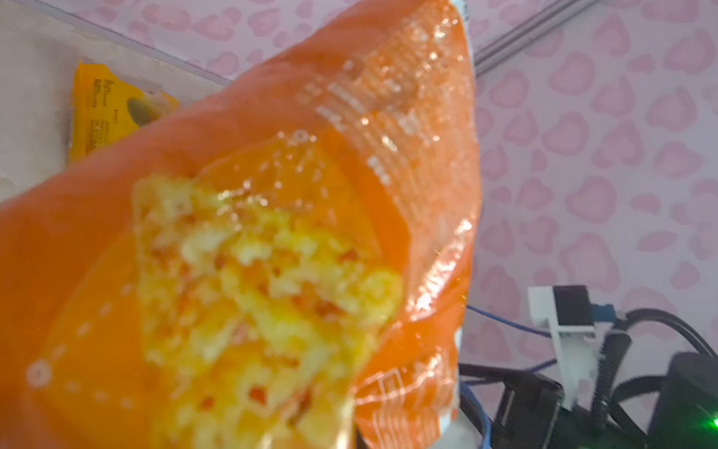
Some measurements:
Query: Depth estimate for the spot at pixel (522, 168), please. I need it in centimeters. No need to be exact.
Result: around 95 cm
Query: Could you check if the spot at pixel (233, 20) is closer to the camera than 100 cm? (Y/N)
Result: Y
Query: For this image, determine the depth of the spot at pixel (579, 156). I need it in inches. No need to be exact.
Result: around 35 in
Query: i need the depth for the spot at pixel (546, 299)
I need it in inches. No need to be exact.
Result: around 19 in
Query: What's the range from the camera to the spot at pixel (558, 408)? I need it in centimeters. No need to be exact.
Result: around 45 cm
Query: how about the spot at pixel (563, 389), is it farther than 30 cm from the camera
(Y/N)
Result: Y
